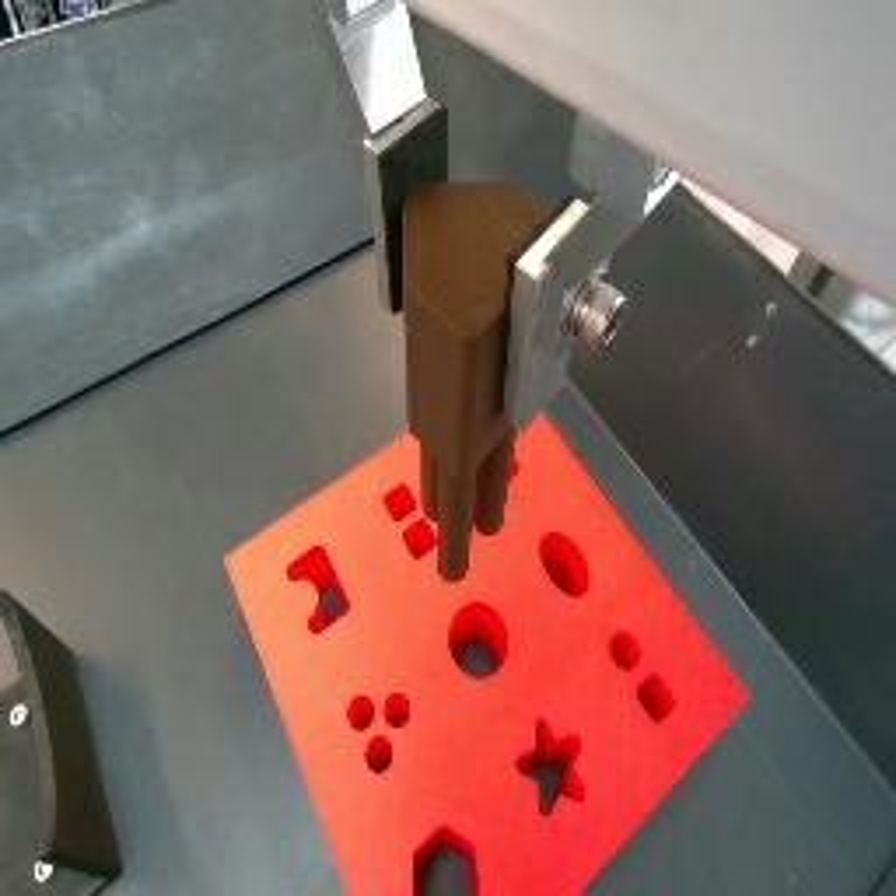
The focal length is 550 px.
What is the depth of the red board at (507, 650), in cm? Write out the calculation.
Physical size: about 22.7 cm
Endpoints: (310, 787), (644, 556)
Size in pixels = sqrt((644 - 310)^2 + (787 - 556)^2) = 406 px
Depth = focal length * physical size / size in pixels = 550 * 22.7 / 406 = 30.8 cm
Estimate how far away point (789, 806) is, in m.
0.334
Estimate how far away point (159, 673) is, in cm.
36.3
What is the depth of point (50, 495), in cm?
42.2
